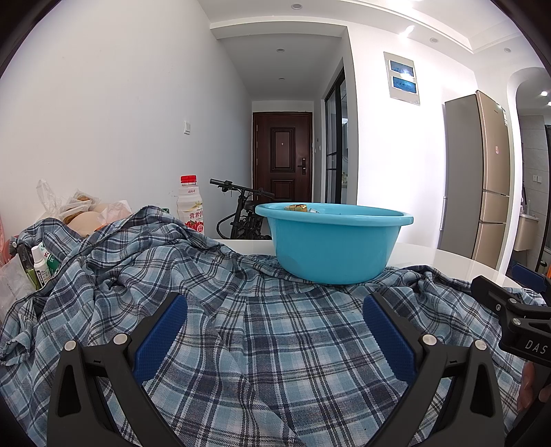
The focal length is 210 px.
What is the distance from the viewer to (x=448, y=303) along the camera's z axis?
0.666 feet

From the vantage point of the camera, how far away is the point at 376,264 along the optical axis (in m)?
0.284

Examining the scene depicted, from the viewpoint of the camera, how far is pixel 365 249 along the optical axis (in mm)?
263

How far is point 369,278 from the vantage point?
29.4 centimetres

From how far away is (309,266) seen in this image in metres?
0.290

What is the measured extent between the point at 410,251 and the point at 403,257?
0.160 ft

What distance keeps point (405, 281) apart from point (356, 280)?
0.086 m

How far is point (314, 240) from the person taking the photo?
10.54 inches

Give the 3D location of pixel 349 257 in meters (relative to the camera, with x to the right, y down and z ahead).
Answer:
(0.099, 0.033, 0.268)

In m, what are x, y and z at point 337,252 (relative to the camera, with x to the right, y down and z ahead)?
(0.081, 0.025, 0.266)

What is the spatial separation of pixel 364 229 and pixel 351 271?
6.6 centimetres

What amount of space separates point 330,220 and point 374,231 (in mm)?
68

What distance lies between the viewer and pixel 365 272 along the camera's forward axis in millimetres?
285

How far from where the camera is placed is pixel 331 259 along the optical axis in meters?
0.273

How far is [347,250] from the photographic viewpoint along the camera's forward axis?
26.3cm

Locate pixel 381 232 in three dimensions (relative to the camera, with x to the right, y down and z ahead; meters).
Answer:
(0.139, 0.000, 0.253)
